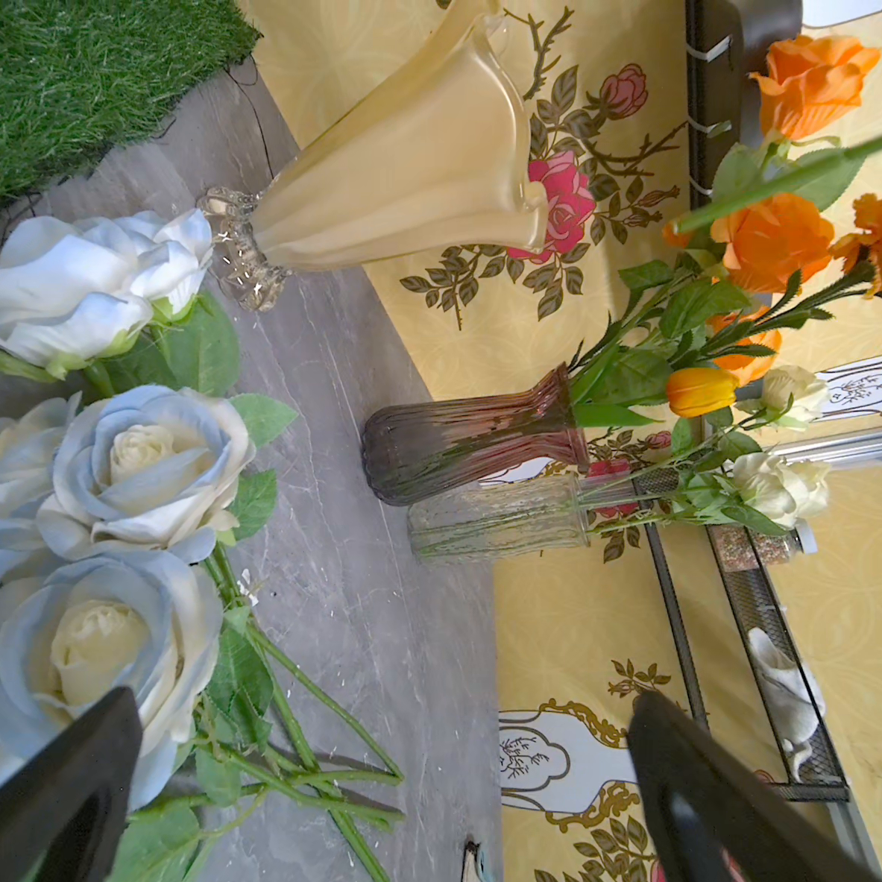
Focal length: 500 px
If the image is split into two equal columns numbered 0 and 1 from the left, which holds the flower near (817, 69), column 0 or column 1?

column 1

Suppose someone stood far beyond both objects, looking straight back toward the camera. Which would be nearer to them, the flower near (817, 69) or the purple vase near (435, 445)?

the purple vase

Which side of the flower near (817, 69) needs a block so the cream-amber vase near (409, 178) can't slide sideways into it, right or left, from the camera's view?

left

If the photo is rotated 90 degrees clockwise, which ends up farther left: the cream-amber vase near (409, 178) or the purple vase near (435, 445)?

the purple vase

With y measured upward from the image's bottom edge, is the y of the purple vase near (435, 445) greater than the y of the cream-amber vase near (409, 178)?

no

